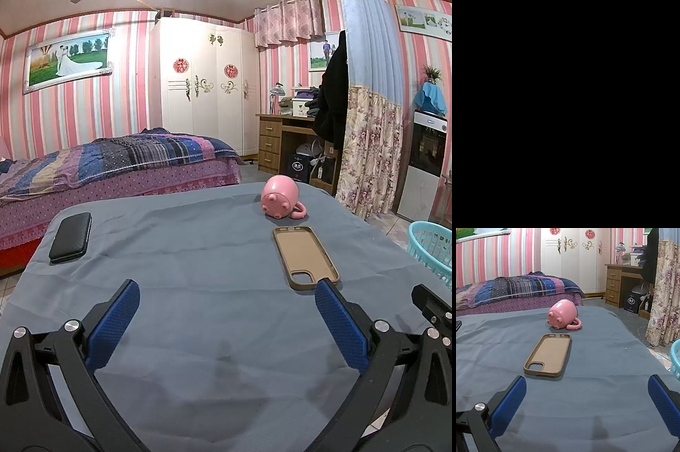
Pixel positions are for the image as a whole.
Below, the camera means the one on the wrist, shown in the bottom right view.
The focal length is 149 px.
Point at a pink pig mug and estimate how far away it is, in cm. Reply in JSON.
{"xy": [562, 315], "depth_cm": 41.5}
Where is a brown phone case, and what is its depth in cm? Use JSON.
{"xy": [549, 354], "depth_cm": 31.5}
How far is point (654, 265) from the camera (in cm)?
151.0
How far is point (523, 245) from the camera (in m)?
2.56
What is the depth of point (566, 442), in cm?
14.5
